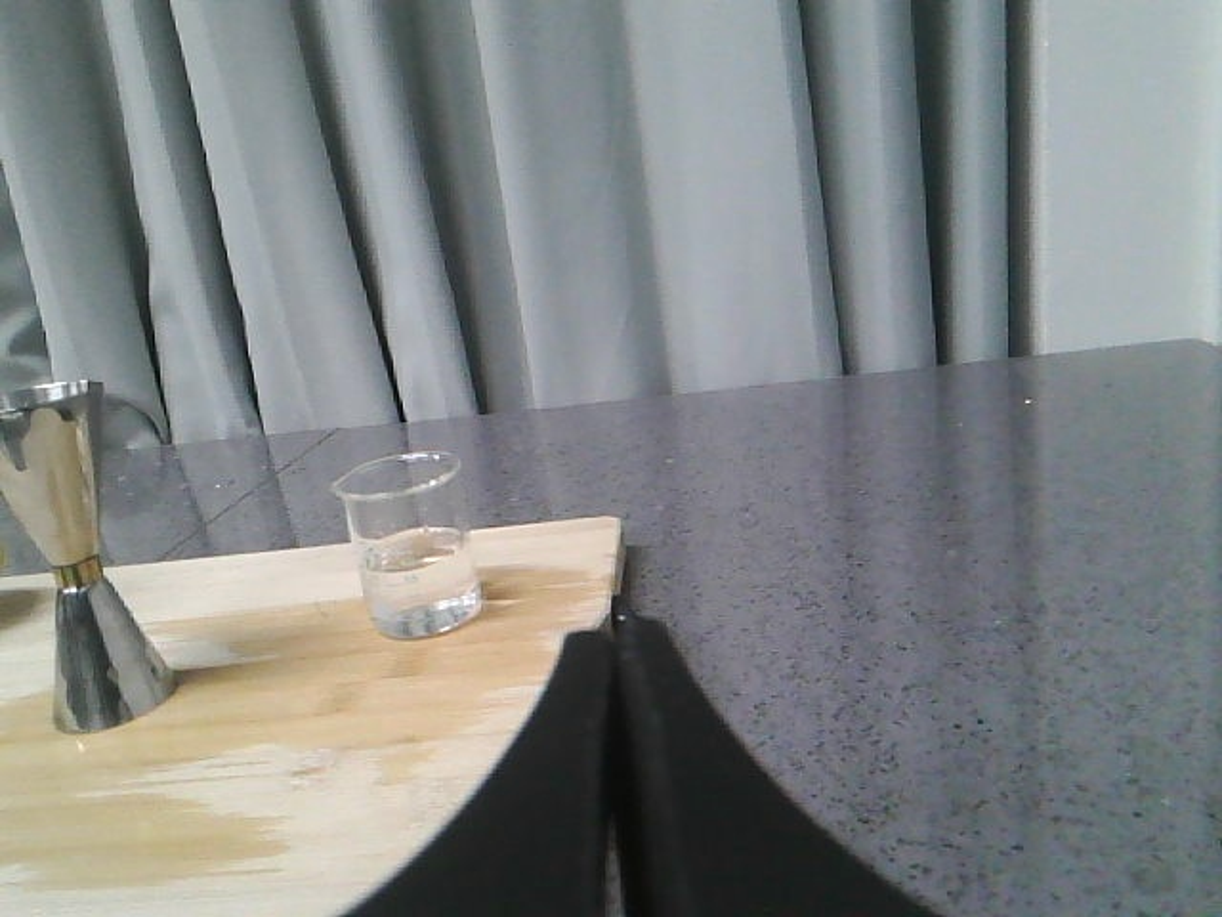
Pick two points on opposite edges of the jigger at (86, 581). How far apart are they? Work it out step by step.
Physical span ≈ 11.8 cm
Edge pixels: (41, 386), (120, 723)
Span in the image = √((120 − 41)² + (723 − 386)²) = 346 px
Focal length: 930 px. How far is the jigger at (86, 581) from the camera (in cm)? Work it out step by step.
Depth = focal length × physical span ÷ span in the image = 930 × 11.8 ÷ 346 = 31.7 cm
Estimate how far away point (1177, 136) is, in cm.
66.3
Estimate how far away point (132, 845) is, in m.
0.260
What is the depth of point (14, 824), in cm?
27.6
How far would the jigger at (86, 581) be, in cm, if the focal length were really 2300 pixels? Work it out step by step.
Depth = focal length × physical span ÷ span in the image = 2300 × 11.8 ÷ 346 = 78.4 cm
